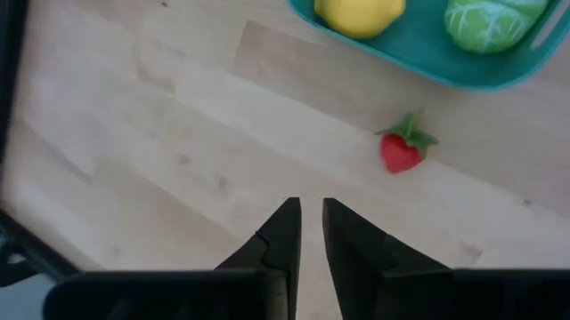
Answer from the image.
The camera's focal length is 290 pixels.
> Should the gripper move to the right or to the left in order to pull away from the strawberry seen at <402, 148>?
left
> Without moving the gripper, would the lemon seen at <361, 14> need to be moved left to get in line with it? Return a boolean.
true
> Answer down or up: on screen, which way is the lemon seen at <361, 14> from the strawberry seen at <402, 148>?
up
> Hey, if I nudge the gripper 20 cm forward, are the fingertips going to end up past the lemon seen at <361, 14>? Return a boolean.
true
